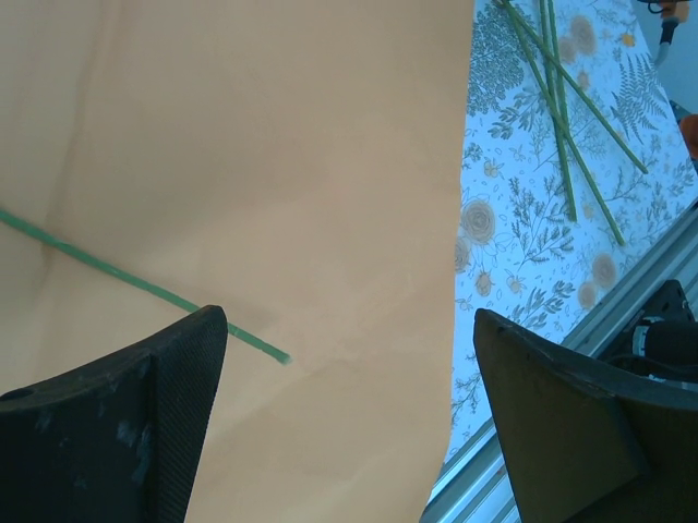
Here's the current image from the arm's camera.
The paper at [253, 155]: nearer than 0.33m to the end effector's fingertips?
1: No
2: Yes
Answer:
2
Relative to the gripper, how far over to the left or right is the stem at [585, 171]?
1: right: 0.253m
2: left: 0.253m
Answer:
1
Teleop check — nudging the hand 0.4m forward, would it still be short of the stem at [585, 171]?
1: No
2: Yes
Answer:
1
